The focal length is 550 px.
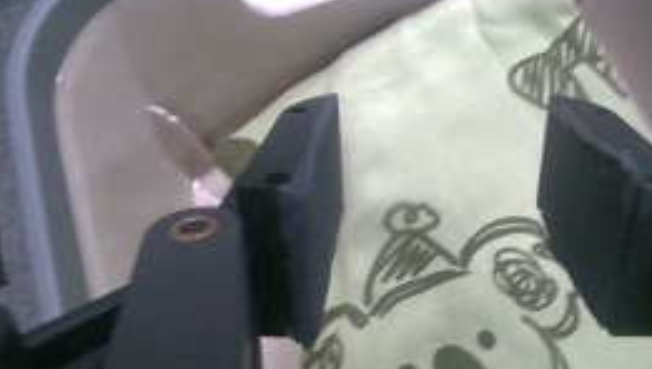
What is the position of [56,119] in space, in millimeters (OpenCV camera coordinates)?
(-64, -16, 141)

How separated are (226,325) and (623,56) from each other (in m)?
0.197

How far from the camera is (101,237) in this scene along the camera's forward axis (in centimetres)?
14.0

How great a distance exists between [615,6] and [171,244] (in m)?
0.185

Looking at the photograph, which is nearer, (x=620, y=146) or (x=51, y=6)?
(x=620, y=146)

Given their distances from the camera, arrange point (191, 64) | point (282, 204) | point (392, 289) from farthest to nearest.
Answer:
point (191, 64)
point (392, 289)
point (282, 204)

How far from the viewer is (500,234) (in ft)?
0.513

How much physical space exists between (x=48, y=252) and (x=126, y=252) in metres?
0.031

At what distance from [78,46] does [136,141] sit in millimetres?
36

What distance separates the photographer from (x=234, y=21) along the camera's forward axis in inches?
6.76

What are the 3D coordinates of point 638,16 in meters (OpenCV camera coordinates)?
(0.112, -0.061, 0.182)

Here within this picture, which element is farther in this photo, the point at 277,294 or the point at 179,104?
the point at 179,104

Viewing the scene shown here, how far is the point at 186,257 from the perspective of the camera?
0.076 m

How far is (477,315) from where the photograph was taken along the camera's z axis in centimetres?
15.0

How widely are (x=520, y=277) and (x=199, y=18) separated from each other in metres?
0.121

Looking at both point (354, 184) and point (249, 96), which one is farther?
point (249, 96)

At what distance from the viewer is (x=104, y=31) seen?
0.156m

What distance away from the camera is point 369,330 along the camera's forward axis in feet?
0.506

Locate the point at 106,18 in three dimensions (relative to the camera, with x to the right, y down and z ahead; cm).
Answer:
(-5.7, -4.4, 15.4)

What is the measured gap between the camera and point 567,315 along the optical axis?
149mm

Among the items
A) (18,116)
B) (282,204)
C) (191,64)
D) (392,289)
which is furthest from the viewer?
(191,64)

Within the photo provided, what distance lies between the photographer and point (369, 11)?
180mm

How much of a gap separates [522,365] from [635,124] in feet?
0.279
